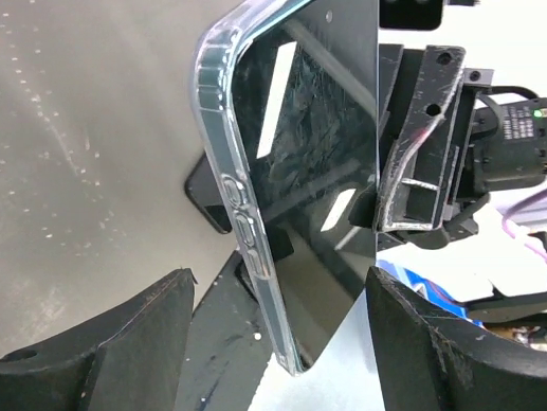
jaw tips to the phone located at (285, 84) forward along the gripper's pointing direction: 1.6 centimetres
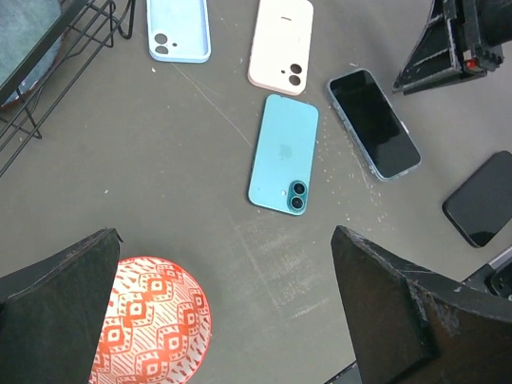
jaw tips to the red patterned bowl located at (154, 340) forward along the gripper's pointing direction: 3.6 centimetres
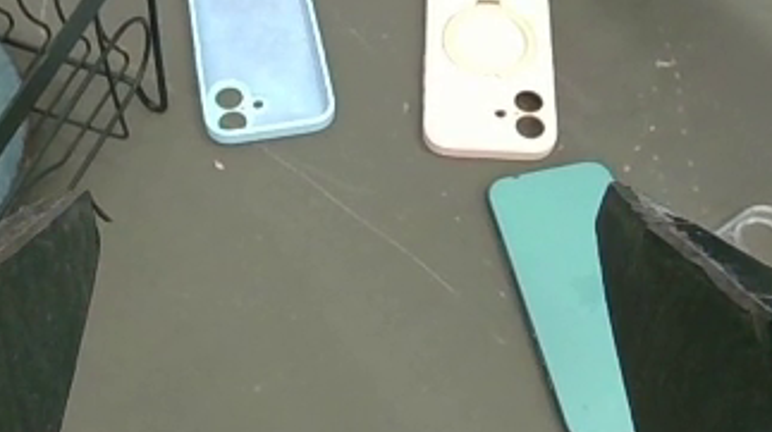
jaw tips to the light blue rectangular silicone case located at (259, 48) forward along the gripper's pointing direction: 30.8 centimetres
